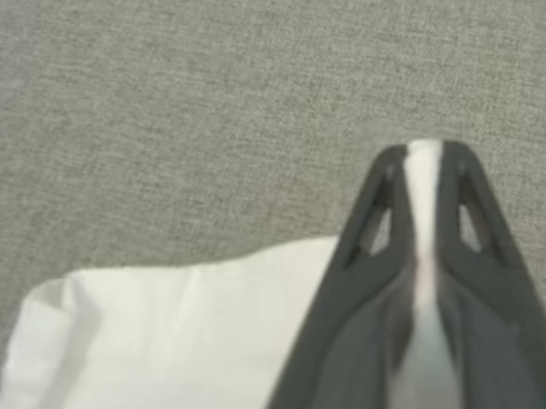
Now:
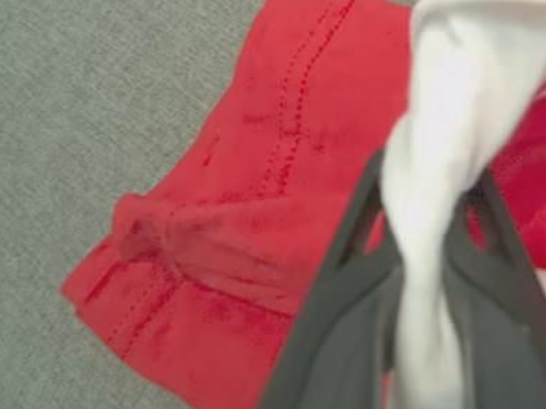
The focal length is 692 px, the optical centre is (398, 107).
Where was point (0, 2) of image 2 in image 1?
out of view
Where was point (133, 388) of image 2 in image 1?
out of view
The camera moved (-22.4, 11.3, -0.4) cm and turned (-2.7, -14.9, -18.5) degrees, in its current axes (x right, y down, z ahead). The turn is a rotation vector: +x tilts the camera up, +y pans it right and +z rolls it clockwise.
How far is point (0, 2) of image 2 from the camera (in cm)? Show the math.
Match in image 1: out of view, so can't triangulate
Estimated depth ≈ 24.9 cm
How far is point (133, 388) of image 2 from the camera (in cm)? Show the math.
Match in image 1: out of view, so can't triangulate
Estimated depth ≈ 18.8 cm
